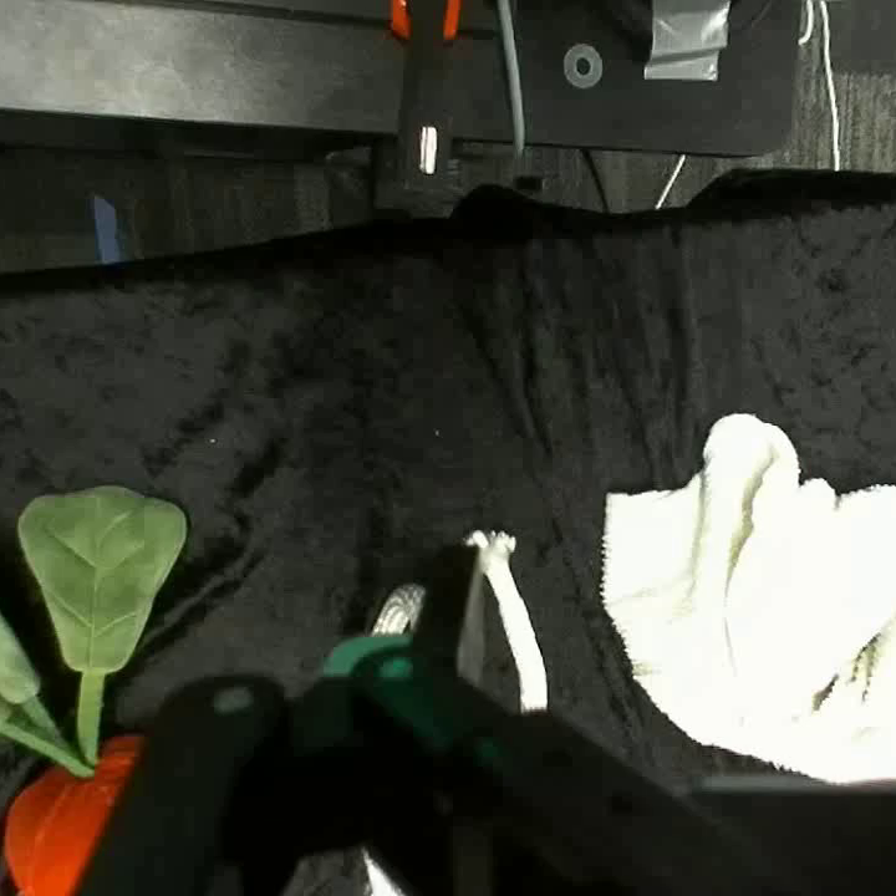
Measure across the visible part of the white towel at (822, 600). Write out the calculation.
Real size ≈ 16.0 cm
Endpoints: (772, 763), (858, 489)
Size in pixels = √((858 - 772)² + (763 - 489)²) = 287 px
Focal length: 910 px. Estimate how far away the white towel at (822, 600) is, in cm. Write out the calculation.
Distance = focal length × real size / size in pixels = 910 × 16.0 / 287 = 50.7 cm
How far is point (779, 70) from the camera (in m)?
0.46
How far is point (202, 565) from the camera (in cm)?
42.5
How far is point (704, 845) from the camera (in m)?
0.08
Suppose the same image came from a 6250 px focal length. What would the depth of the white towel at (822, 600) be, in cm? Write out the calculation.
Distance = focal length × real size / size in pixels = 6250 × 16.0 / 287 = 348.4 cm
